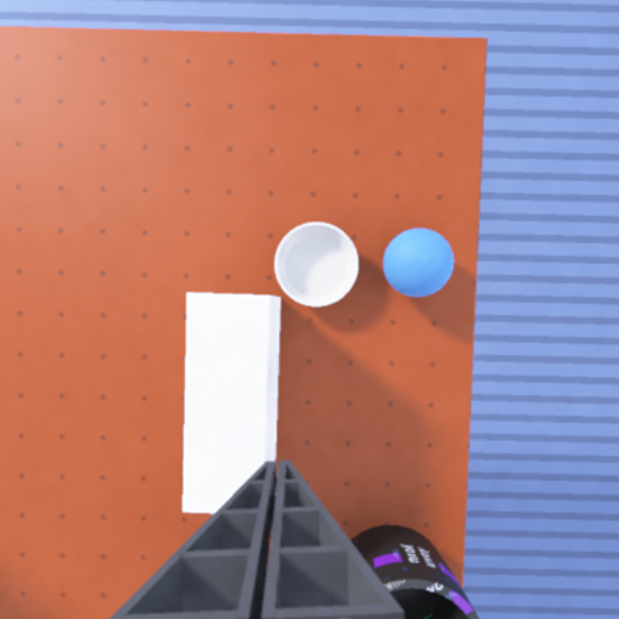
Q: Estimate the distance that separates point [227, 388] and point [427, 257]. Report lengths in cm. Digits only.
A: 13
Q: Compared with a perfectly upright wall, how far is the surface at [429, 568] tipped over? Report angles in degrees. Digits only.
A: 2
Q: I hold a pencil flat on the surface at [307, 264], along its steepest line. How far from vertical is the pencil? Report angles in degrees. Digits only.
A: 90
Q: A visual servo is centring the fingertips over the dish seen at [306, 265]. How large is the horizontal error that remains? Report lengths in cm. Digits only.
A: 10
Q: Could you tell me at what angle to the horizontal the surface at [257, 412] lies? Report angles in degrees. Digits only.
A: 1
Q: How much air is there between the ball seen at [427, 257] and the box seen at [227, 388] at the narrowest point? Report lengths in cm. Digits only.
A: 7
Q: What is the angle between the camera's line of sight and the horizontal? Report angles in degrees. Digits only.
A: 89
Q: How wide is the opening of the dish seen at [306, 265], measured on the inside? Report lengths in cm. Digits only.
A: 5
